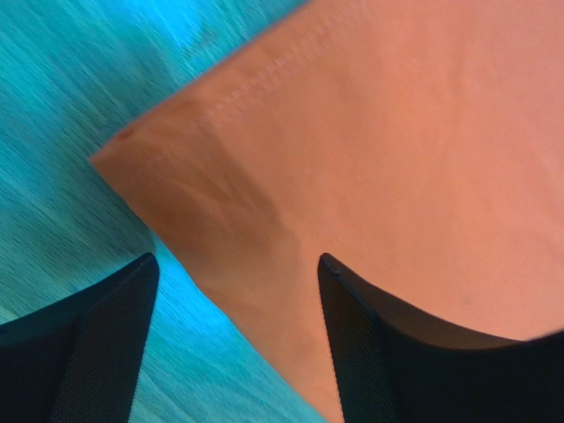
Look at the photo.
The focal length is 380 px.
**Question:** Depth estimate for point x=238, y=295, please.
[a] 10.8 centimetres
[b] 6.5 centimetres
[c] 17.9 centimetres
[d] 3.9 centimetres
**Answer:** c

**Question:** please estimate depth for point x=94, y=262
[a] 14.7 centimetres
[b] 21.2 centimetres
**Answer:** a

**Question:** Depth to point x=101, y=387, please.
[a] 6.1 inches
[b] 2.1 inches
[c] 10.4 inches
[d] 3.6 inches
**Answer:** d

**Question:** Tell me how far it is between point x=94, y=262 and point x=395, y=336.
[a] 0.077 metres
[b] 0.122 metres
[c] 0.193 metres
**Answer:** b

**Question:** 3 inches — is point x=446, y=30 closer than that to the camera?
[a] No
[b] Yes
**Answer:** a

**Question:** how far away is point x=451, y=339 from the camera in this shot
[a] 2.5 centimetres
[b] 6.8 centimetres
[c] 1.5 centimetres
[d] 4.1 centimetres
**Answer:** b

